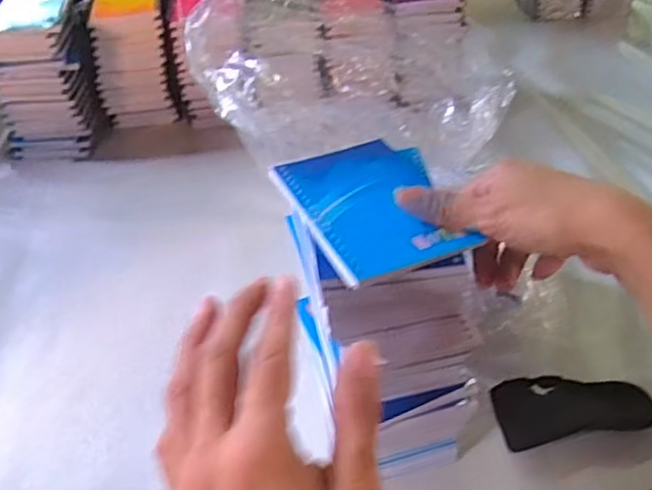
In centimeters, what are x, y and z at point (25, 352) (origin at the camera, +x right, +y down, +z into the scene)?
(-26.2, 9.3, 58.9)

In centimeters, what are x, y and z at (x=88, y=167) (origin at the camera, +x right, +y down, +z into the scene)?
(-30.0, -9.9, 83.3)

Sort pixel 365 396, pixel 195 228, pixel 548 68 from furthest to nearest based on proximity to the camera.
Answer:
pixel 548 68
pixel 195 228
pixel 365 396

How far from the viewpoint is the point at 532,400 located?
1.619 feet

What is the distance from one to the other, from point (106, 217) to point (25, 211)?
106 millimetres

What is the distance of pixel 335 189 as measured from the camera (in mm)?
389

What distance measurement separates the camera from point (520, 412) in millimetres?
487

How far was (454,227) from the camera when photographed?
1.130ft

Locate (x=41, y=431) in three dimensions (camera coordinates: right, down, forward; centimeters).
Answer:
(-22.0, 14.4, 52.5)

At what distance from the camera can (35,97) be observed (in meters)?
0.80

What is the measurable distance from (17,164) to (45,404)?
0.40m

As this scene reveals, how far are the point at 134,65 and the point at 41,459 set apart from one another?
0.53 m

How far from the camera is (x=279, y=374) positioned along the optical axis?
257mm

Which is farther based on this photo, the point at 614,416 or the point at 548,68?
the point at 548,68

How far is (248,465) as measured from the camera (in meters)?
0.24

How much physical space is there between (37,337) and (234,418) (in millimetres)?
422

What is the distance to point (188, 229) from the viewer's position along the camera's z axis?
2.343ft

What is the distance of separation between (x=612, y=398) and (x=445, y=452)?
0.442ft

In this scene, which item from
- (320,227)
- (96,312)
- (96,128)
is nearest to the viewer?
(320,227)

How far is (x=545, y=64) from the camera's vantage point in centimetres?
96.9

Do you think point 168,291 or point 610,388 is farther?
point 168,291

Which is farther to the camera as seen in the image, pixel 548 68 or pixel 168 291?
pixel 548 68

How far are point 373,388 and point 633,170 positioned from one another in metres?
0.62
